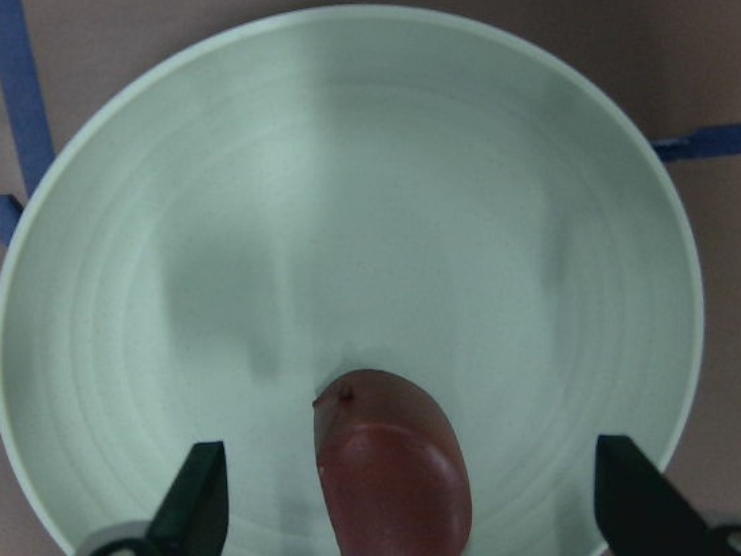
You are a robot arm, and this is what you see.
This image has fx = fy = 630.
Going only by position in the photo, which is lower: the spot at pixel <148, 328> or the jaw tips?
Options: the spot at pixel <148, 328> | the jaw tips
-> the jaw tips
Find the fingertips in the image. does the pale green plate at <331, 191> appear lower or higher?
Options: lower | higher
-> higher
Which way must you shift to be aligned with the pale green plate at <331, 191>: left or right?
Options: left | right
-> left
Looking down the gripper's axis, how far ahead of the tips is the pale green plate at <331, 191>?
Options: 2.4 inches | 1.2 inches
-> 1.2 inches
